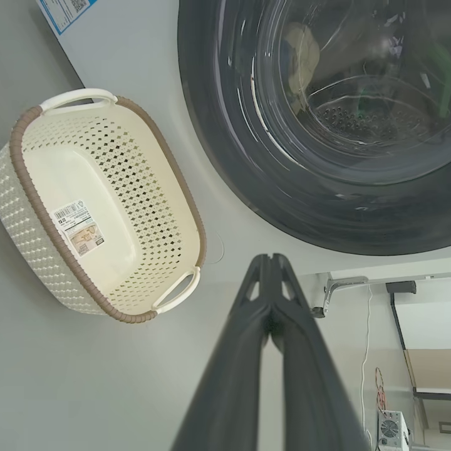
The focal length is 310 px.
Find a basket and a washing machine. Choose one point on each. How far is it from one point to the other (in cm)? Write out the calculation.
Basket: pixel (91, 199), depth ≈ 51.7 cm
Washing machine: pixel (401, 132), depth ≈ 40.6 cm
Offset in the image plane ≈ 48.6 cm
Depth offset = 51.7 - 40.6 = 11.1 cm
Total distance = √(offset in the image plane² + depth offset²) = √(48.6² + 11.1²) = 49.9 cm
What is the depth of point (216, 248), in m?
0.58
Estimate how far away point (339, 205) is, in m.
0.42
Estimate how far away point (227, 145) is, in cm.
42.4
